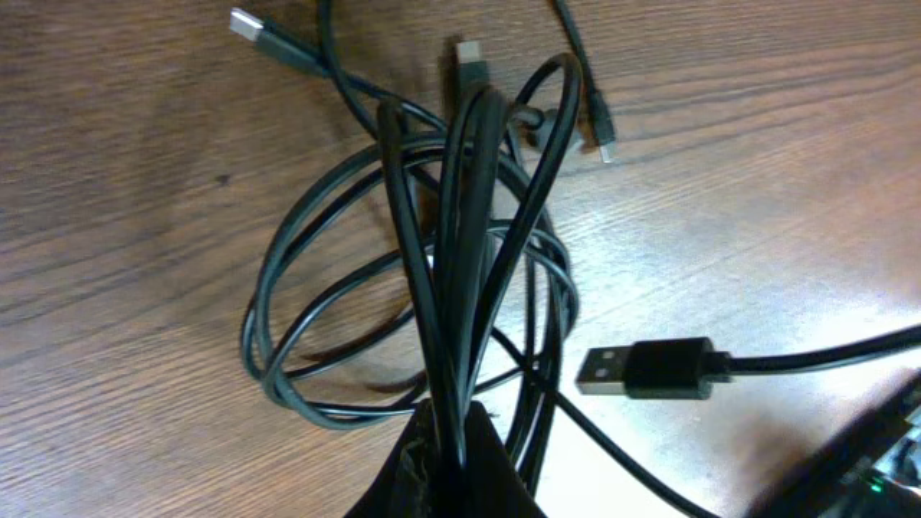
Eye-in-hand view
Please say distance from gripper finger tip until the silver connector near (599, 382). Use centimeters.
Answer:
~3.5 centimeters
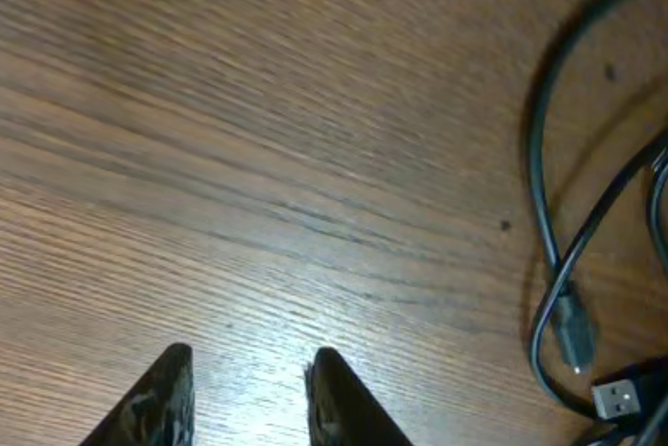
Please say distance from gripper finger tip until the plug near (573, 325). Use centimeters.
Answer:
~14.3 centimeters
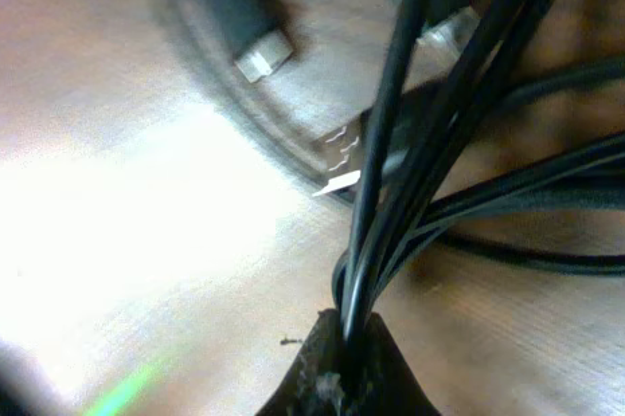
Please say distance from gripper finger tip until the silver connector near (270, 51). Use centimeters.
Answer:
~6.6 centimeters
